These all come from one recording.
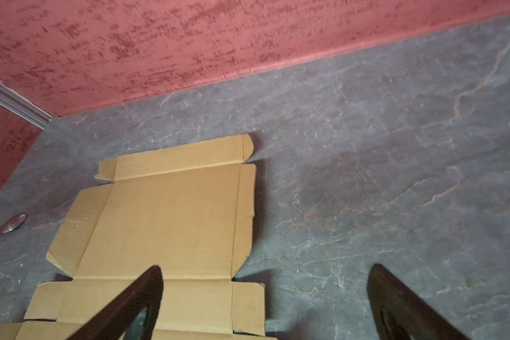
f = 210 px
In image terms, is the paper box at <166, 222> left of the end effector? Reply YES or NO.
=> YES
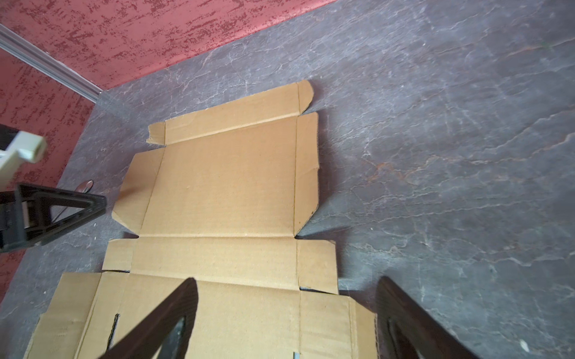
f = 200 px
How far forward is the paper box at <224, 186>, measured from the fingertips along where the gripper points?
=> 20.0 centimetres
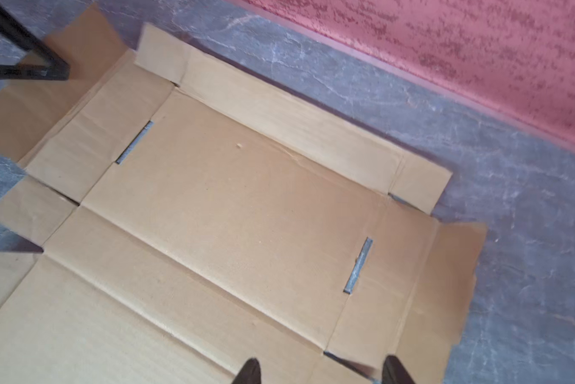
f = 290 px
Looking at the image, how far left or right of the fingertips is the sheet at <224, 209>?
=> Left by 9.3 centimetres
